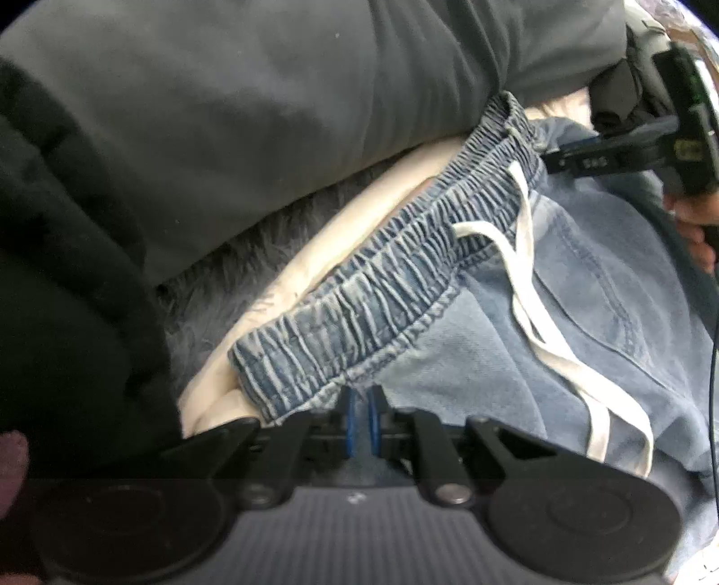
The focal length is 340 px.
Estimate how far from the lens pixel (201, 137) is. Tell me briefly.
Estimated at 0.108 metres.

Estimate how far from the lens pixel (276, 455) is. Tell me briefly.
Estimated at 0.076 metres.

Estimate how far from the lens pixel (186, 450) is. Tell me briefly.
Estimated at 0.074 metres.

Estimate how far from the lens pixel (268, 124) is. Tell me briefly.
Estimated at 0.123 metres.

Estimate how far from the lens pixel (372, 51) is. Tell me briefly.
Estimated at 0.128 metres.

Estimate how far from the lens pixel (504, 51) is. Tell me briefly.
Estimated at 0.164 metres.

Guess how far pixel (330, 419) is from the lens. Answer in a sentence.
I'd estimate 0.109 metres.

